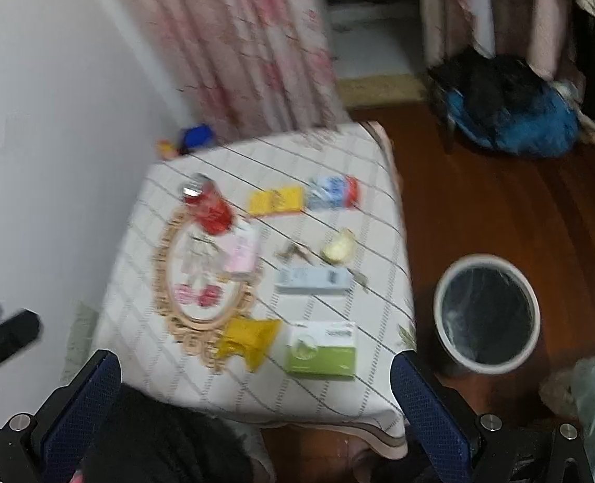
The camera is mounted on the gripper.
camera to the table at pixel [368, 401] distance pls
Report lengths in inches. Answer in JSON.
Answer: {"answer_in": 14.7}
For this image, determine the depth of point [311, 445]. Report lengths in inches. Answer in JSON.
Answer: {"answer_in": 27.8}
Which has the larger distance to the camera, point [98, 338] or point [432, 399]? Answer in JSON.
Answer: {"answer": "point [98, 338]"}
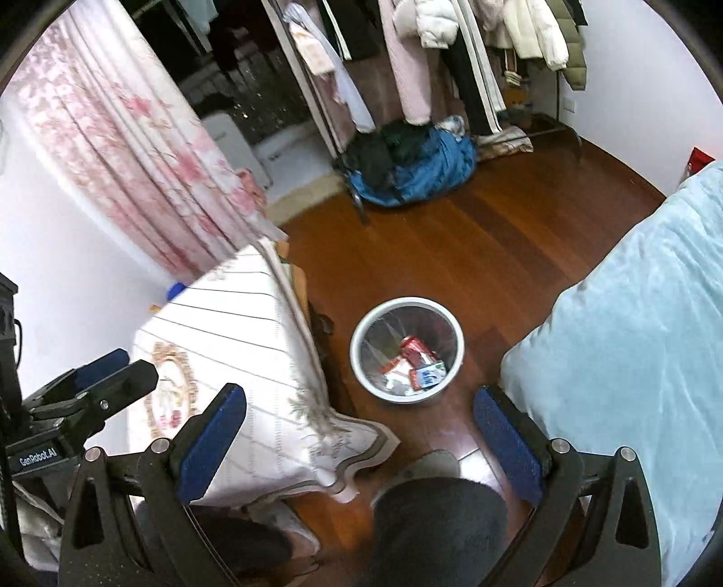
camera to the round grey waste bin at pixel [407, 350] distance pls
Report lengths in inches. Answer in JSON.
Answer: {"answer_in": 27.8}
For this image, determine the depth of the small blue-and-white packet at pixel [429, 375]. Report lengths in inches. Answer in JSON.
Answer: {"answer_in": 24.8}
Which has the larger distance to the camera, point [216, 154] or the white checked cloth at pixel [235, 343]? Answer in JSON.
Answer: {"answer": "point [216, 154]"}
